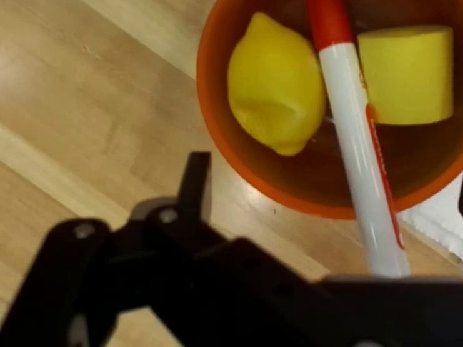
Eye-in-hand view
> The lemon @ (275, 85) width (centimetres)?
About 4.7 centimeters across.
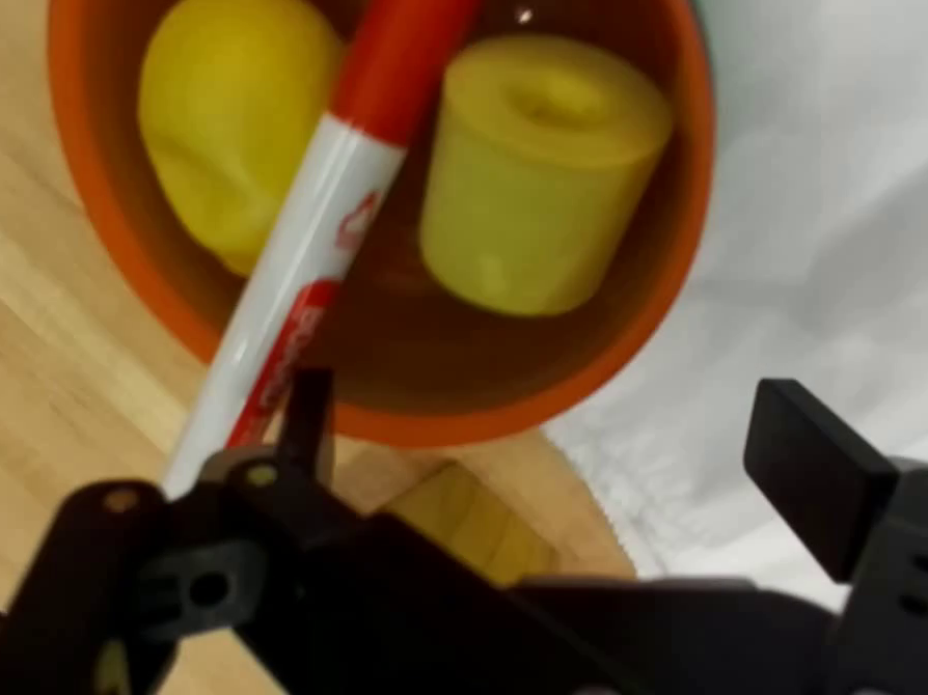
> The yellow cylinder width (centimetres)?
About 3.7 centimeters across.
